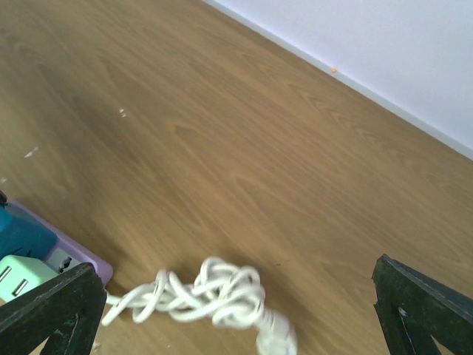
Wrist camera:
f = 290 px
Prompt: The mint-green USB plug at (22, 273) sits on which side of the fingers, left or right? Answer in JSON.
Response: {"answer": "left"}

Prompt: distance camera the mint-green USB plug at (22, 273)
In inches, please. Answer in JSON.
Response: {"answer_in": 8.4}

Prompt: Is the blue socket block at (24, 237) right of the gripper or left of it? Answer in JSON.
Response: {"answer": "left"}

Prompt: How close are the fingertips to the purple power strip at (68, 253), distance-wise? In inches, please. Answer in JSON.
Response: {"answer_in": 9.0}

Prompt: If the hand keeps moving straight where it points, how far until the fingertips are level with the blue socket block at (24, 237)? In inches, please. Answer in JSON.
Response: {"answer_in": 4.4}

